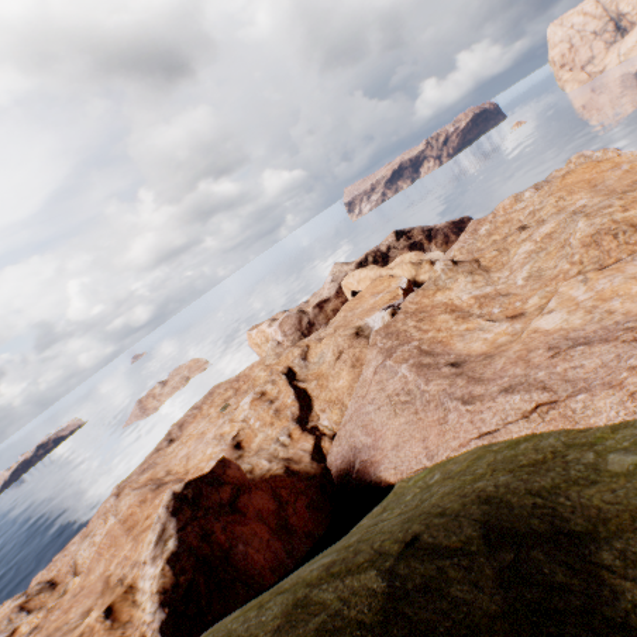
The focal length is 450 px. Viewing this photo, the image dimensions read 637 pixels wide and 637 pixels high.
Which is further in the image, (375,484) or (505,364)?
(375,484)

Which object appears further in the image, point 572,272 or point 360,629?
point 572,272

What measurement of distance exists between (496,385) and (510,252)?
2281 centimetres

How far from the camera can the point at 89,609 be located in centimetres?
2374

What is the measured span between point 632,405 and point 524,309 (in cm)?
1491

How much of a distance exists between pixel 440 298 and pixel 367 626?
37.6m

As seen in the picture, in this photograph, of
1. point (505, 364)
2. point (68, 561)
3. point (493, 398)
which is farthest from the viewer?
point (68, 561)

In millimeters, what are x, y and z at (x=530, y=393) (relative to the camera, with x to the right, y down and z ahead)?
(10856, 3809, 22298)

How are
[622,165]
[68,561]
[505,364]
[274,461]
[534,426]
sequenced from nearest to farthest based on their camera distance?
1. [534,426]
2. [505,364]
3. [274,461]
4. [622,165]
5. [68,561]

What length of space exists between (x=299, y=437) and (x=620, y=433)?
27.8 m

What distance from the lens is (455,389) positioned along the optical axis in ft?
91.1

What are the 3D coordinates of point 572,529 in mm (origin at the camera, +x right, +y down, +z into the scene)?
(7037, 5768, 12205)

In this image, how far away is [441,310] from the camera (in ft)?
135

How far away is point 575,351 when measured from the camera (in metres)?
22.7

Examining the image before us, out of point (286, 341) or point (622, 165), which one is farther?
point (286, 341)

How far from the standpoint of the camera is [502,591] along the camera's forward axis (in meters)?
9.98

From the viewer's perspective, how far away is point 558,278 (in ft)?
106

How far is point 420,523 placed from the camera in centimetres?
1448

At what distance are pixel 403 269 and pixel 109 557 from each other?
5307cm

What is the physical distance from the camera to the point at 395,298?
57803 mm

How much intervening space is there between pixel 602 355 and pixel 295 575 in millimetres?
16925

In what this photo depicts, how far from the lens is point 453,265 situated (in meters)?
45.8

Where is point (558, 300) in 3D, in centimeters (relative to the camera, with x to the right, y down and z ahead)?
(1583, -116, 2817)
